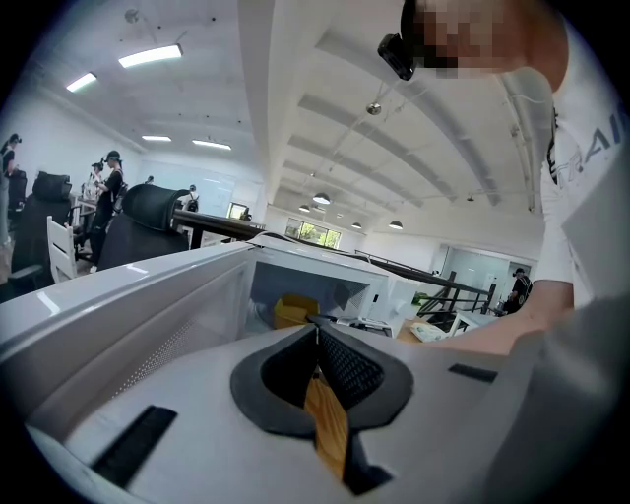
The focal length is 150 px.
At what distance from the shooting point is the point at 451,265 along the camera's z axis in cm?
450.6

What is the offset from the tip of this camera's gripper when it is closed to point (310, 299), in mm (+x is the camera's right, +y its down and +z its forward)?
(-27, 103, 360)

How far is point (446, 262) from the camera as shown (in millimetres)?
4651

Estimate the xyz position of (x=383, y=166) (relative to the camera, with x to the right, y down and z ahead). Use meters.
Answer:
(2.001, -2.554, 3.891)

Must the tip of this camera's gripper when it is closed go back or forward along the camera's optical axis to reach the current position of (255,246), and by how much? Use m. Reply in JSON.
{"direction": "forward", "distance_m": 0.160}

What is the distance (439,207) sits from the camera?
446.1 centimetres

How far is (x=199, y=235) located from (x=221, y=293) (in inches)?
28.76

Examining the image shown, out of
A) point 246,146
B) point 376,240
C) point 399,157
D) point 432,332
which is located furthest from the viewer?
point 376,240

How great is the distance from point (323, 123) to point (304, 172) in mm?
2166

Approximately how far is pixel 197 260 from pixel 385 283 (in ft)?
1.274

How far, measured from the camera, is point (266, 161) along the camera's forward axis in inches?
94.42

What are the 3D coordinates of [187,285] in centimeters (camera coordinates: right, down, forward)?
(-9.8, 2.6, 9.1)

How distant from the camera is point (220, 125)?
9.882ft

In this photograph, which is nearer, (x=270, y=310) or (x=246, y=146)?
(x=270, y=310)

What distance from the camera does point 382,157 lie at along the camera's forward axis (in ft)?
11.497

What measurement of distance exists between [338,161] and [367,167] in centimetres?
97.9

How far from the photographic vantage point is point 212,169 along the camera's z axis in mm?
3874

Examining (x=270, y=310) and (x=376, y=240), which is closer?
(x=270, y=310)

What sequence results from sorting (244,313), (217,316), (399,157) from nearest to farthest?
(217,316) → (244,313) → (399,157)

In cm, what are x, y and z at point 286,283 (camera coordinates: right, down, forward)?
(-10.4, 11.0, 51.2)

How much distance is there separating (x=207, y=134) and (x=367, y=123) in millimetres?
4481

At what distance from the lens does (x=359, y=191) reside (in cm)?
534.8

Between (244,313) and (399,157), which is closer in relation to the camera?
(244,313)

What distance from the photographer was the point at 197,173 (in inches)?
147.48

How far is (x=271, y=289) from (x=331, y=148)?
4.622m

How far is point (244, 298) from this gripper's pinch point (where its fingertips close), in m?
0.225

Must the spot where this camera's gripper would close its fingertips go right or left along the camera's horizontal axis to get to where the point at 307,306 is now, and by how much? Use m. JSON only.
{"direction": "left", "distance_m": 0.037}
